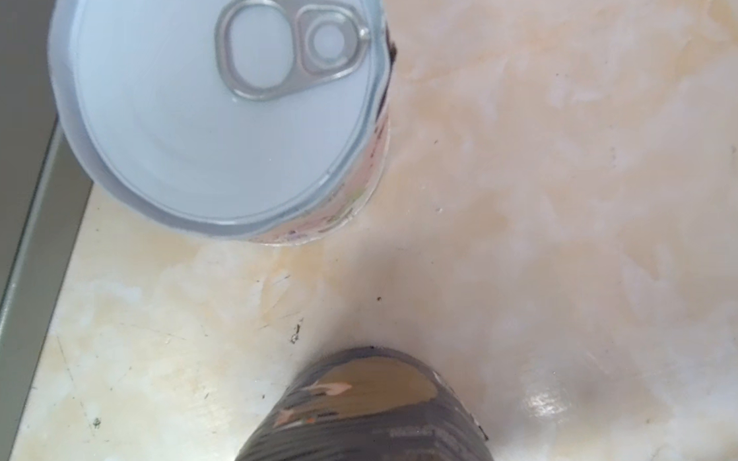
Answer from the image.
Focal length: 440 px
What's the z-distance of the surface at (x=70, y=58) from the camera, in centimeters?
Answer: 10.3 centimeters
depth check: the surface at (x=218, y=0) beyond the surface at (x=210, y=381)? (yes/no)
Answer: no
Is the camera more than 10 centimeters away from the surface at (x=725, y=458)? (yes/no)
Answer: yes
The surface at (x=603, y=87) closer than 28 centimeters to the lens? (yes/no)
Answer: yes
